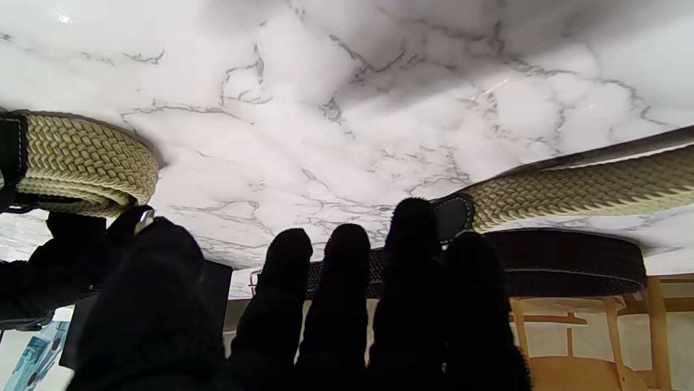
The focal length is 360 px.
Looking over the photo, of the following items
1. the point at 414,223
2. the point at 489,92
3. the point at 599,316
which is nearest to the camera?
the point at 414,223

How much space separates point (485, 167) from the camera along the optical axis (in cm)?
21.5

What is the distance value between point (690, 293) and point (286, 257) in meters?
0.685

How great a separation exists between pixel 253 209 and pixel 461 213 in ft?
0.516

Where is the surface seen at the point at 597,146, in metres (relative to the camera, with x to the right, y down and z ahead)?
(0.123, -0.023, 0.192)

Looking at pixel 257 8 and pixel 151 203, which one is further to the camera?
pixel 151 203

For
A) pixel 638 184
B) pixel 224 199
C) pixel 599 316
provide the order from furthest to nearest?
pixel 599 316
pixel 224 199
pixel 638 184

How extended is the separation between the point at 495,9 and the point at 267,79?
0.286 ft

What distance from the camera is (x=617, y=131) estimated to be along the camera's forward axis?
0.180 metres

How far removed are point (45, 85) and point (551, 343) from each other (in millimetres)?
689

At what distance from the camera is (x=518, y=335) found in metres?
0.605

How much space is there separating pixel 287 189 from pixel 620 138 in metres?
0.185

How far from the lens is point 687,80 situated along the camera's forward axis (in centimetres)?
15.0

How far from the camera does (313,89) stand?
160mm

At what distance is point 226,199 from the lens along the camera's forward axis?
27.3 cm

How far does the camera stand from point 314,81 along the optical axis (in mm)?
156

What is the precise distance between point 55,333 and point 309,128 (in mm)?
2817

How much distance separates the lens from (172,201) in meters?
0.281

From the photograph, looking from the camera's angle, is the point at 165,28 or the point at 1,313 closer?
the point at 165,28

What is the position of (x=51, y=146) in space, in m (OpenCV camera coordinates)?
(-0.155, -0.026, 0.178)

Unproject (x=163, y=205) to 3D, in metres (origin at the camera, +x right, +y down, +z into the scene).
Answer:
(-0.153, 0.008, 0.288)

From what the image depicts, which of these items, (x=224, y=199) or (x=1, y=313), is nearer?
(x=1, y=313)

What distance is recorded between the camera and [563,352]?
22.47 inches
